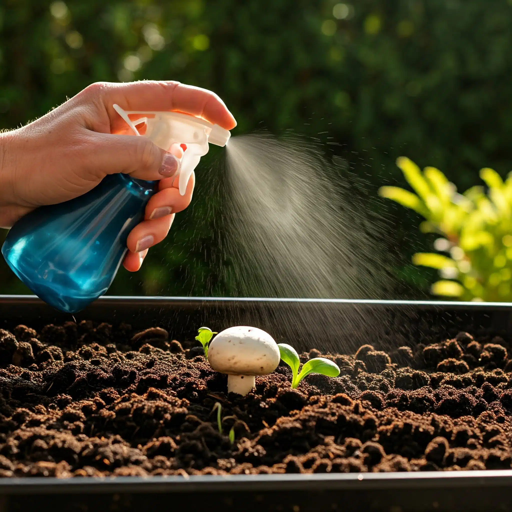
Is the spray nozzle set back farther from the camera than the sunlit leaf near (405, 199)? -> No
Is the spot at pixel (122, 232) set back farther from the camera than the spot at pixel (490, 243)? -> No
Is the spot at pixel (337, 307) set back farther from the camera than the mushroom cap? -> Yes
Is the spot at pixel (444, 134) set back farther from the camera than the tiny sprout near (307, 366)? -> Yes
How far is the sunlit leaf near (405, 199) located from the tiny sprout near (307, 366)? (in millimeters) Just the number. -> 501
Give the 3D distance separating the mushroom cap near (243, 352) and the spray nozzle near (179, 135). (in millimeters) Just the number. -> 164
